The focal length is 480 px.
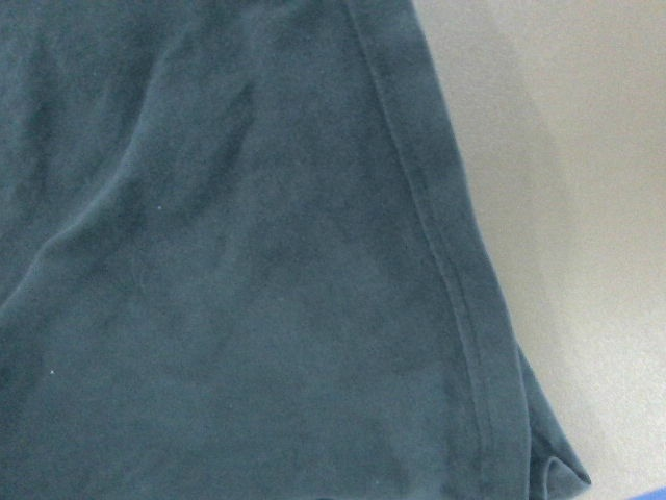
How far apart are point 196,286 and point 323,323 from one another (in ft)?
0.191

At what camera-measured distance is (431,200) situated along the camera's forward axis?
0.180 meters

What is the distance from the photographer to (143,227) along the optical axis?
0.207m

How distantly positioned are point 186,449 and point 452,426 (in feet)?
0.401

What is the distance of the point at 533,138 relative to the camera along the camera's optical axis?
18.5 centimetres

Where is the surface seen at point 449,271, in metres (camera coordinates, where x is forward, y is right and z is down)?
(0.186, 0.044, 0.009)

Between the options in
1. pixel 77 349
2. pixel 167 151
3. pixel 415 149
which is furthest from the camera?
pixel 77 349

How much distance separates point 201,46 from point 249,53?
2.1 centimetres

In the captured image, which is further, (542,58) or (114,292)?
(114,292)

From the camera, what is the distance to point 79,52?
20.2cm

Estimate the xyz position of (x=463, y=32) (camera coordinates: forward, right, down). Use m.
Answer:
(0.184, 0.049, -0.083)

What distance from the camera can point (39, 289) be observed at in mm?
221

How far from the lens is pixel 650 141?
18.0 centimetres

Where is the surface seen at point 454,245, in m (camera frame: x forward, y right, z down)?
(0.181, 0.045, -0.001)

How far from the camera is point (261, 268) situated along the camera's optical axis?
8.01 inches

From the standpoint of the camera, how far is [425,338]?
19.6 cm

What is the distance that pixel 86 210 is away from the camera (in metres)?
0.209

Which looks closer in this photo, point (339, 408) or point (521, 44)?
point (521, 44)

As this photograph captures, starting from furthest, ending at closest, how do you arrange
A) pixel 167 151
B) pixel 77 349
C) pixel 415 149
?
pixel 77 349 > pixel 167 151 > pixel 415 149

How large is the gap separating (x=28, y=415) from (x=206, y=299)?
0.112 m

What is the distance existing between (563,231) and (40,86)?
228 millimetres

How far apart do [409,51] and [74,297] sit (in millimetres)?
179

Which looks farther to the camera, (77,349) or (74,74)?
(77,349)
